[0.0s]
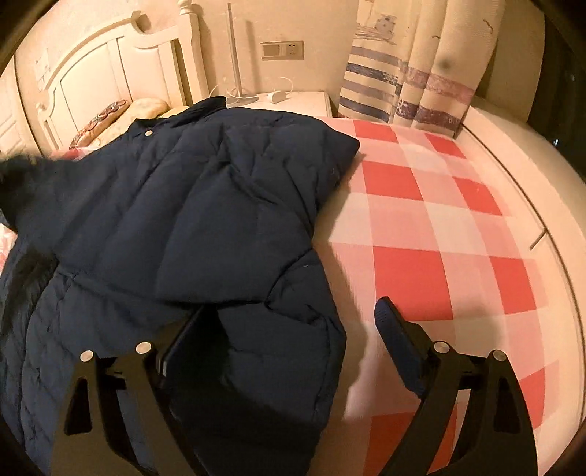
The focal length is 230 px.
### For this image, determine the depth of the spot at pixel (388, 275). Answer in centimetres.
About 14.3 cm.

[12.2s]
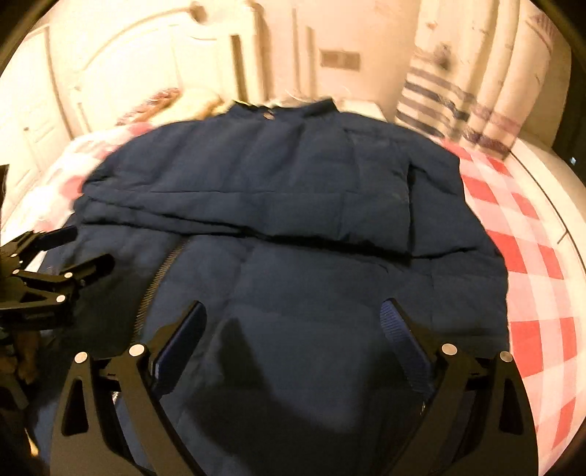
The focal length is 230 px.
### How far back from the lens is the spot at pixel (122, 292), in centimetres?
About 13.7 cm.

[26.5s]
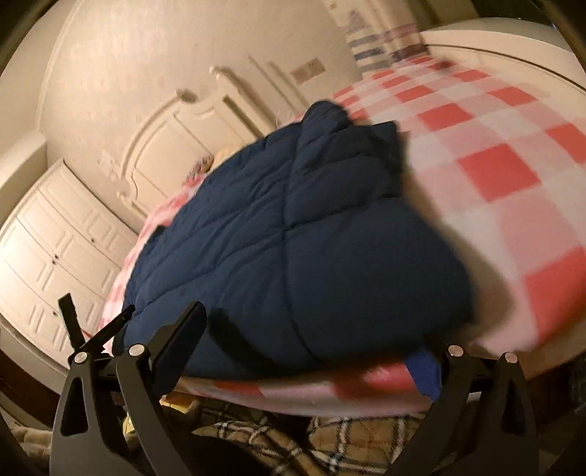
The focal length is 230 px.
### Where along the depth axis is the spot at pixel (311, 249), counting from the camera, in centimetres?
About 10.8 cm.

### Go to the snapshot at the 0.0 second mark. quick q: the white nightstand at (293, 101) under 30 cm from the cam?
No.

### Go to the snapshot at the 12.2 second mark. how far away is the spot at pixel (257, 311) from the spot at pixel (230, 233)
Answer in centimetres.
About 6.6 cm.

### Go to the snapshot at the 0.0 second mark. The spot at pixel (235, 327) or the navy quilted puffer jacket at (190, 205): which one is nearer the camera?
The spot at pixel (235, 327).

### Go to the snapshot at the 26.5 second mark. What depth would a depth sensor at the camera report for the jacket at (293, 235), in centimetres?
About 12.0 cm.

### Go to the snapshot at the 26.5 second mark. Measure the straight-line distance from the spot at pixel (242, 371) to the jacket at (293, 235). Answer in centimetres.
About 7.9 cm.

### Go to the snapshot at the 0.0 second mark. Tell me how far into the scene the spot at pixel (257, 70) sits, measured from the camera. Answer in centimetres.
About 75.2 cm.

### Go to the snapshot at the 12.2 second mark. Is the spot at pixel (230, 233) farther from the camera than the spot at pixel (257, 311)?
Yes.

